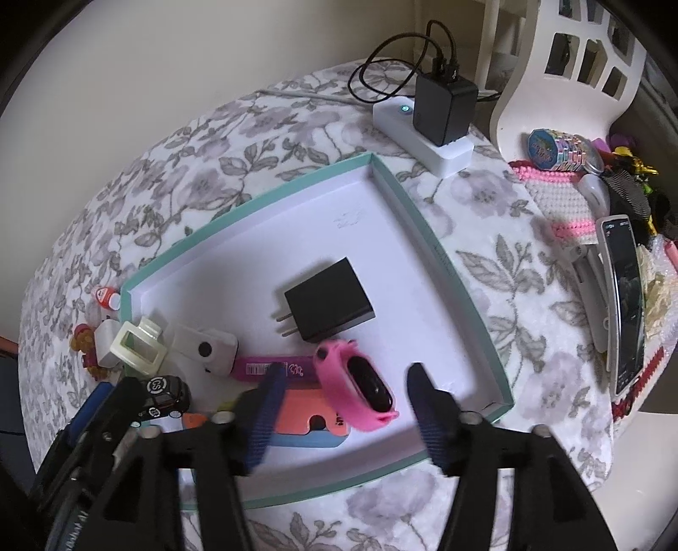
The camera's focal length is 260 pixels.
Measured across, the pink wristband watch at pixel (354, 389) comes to 36 mm.
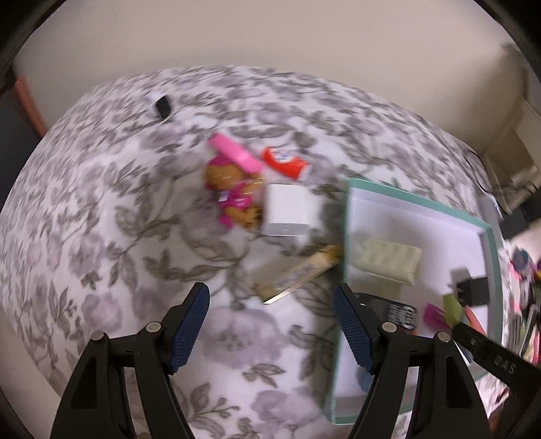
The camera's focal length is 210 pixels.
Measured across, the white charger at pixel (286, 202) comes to 40 mm.
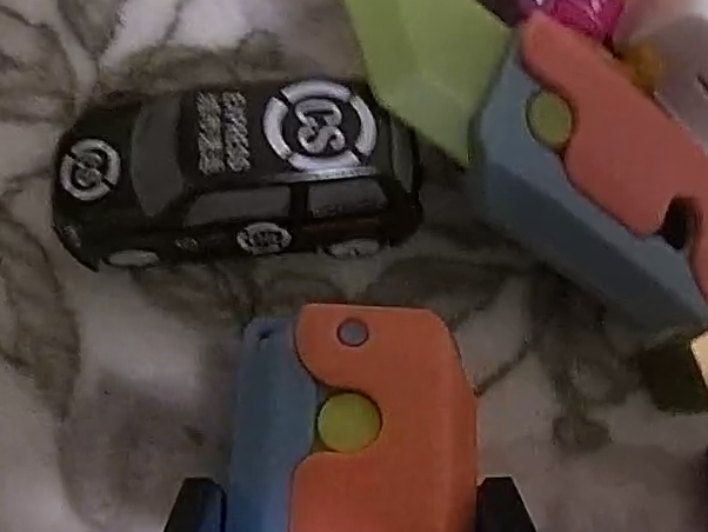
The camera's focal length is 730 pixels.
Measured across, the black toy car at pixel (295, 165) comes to 32 mm.
